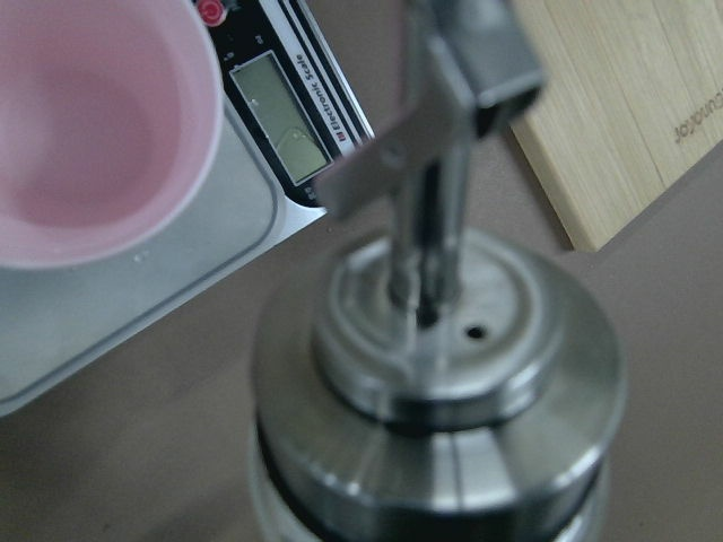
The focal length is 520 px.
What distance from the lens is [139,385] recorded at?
24.0 centimetres

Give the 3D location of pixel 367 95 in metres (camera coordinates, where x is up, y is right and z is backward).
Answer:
(0.087, 0.002, -0.261)

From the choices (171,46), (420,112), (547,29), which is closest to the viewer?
(420,112)

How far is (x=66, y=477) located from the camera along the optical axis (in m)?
0.234

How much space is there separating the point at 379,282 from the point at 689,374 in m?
0.348

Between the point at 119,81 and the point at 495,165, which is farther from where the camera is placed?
the point at 495,165

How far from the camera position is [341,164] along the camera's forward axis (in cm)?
10.1

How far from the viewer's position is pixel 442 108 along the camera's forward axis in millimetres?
77

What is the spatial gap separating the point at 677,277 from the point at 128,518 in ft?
1.175

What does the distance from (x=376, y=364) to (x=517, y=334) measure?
30 mm

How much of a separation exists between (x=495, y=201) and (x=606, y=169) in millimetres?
67

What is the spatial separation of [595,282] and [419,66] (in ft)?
0.947

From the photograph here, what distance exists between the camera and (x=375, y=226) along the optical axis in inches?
10.64

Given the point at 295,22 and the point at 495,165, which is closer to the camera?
the point at 295,22

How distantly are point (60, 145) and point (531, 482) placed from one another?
17.9cm

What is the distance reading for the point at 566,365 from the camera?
111 mm

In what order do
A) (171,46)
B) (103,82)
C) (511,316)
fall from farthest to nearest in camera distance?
(103,82) > (171,46) > (511,316)

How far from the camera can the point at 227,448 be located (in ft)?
0.847

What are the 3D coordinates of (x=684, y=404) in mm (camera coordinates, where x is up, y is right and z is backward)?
(-96, 228, -370)

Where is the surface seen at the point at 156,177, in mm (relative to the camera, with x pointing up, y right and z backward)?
(31, -70, -178)

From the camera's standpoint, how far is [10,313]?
0.185 meters

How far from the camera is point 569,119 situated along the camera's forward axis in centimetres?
28.6
